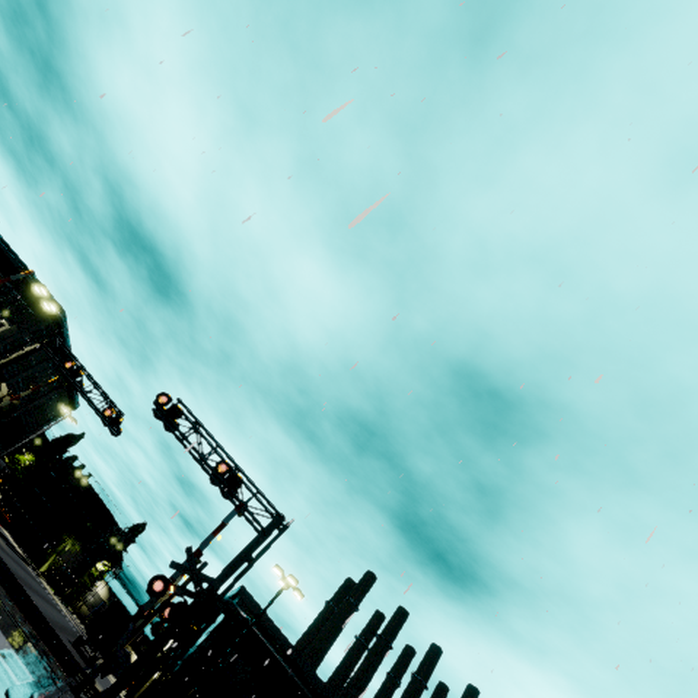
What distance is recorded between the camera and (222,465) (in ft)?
68.1

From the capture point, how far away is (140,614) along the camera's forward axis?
16527mm

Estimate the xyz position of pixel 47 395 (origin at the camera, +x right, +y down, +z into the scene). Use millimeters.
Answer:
(-38919, 5667, 58963)

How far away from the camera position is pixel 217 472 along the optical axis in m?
20.6

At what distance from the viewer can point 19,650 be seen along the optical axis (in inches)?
533

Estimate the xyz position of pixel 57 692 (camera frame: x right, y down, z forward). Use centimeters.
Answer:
(-736, 849, 1204)

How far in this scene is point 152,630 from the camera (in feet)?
86.2

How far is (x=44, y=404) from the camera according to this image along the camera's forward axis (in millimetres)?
60520

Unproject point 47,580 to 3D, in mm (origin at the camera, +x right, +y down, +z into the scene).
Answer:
(-47605, 35682, 74067)

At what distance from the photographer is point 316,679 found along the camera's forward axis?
1532 inches

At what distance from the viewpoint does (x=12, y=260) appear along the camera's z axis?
47499 millimetres

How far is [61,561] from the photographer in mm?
75194
